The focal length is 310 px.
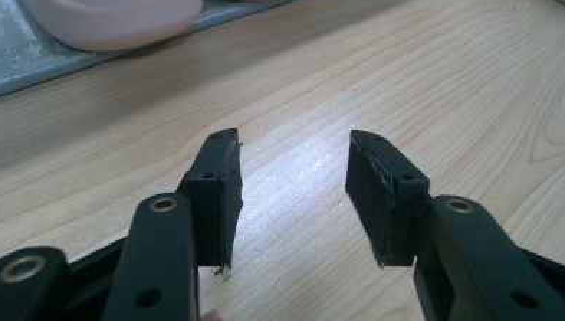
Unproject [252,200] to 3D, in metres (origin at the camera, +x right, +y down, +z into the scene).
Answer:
(-0.015, 0.020, 0.152)

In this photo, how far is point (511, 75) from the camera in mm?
251

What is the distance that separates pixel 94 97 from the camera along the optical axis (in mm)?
165

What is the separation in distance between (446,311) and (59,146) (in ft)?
0.551

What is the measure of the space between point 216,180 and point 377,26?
22.7 cm

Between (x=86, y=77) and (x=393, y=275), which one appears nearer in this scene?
(x=393, y=275)

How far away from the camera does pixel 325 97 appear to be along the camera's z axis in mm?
198

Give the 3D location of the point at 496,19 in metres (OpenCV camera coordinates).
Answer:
(0.201, -0.132, 0.296)

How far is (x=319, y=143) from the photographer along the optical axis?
17.8 cm

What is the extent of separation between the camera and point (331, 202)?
160 mm

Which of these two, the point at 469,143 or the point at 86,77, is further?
the point at 469,143

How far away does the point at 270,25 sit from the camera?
22.6 cm

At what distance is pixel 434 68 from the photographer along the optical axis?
237 mm

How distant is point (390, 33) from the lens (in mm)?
249

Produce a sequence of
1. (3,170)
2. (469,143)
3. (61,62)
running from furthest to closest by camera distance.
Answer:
(469,143)
(61,62)
(3,170)

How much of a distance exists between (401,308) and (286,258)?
0.181 ft

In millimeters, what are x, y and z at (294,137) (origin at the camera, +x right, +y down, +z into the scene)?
(6, -13, 177)

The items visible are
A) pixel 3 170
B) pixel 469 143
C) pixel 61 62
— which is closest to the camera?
pixel 3 170

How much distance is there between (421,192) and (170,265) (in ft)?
0.204

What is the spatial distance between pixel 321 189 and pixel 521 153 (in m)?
0.143

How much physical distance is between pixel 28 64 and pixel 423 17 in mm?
290

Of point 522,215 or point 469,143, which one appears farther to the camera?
point 469,143

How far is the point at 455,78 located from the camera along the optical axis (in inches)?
9.25
